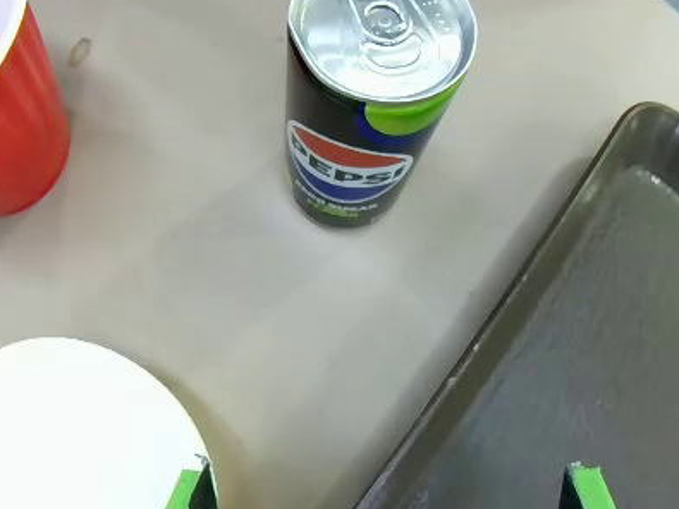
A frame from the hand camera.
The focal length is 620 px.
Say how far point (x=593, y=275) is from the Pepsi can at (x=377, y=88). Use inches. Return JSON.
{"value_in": 6.3}
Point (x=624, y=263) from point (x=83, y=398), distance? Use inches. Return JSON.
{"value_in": 9.3}
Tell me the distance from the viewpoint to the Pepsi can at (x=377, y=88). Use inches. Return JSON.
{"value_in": 6.1}
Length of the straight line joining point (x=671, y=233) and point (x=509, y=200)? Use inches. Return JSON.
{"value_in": 3.3}
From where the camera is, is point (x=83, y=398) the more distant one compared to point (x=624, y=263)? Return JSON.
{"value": false}
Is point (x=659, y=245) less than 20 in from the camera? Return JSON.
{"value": true}
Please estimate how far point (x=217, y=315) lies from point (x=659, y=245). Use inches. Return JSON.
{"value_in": 8.1}
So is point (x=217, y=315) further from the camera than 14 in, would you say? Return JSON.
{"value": false}
